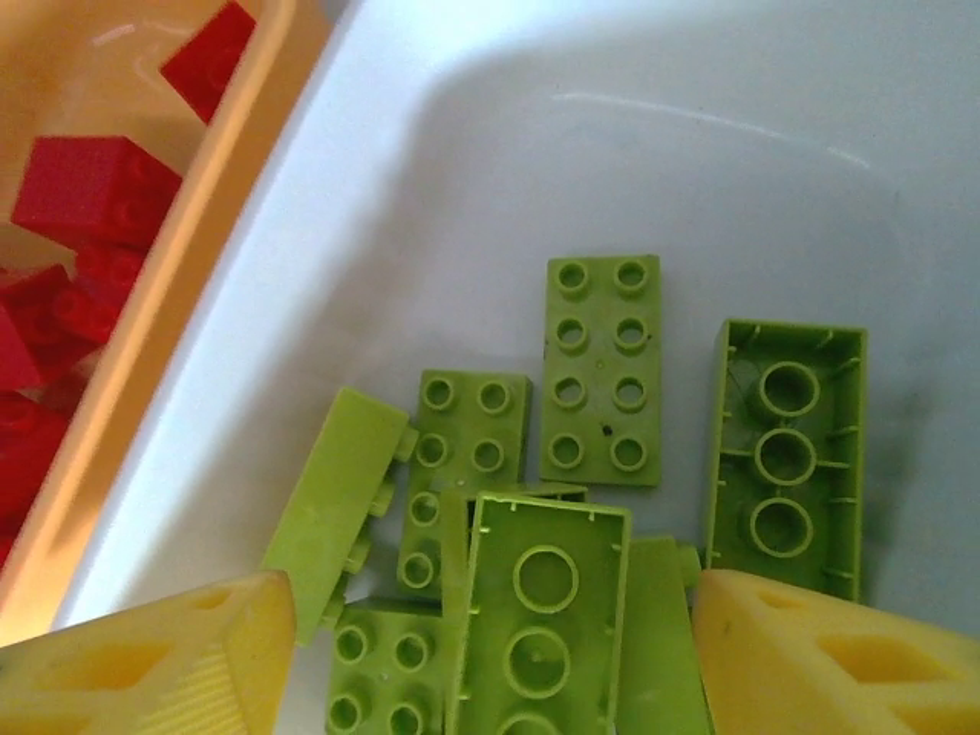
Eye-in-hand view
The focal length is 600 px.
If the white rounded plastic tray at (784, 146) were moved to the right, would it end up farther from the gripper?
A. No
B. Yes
B
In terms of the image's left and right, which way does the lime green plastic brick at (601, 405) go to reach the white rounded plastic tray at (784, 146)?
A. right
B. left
A
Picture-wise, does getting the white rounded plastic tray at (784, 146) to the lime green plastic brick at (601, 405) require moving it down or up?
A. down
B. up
A
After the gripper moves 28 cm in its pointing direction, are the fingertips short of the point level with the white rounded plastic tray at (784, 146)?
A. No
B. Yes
A
